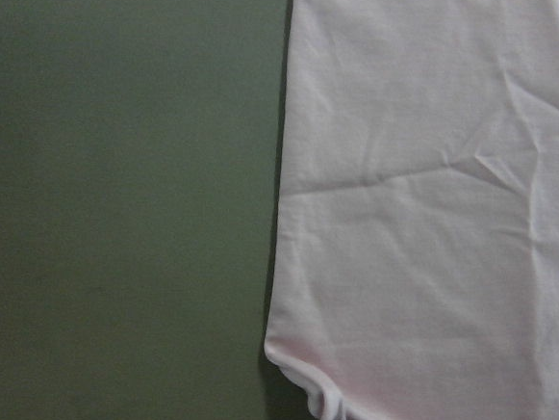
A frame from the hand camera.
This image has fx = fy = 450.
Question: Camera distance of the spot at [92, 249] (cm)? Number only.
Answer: 17.1

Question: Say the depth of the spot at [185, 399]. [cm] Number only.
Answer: 16.5

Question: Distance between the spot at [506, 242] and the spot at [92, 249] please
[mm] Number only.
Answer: 162

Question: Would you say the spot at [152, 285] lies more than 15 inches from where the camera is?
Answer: no

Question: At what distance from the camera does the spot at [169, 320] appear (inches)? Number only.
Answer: 6.6

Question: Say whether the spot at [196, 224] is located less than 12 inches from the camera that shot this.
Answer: yes

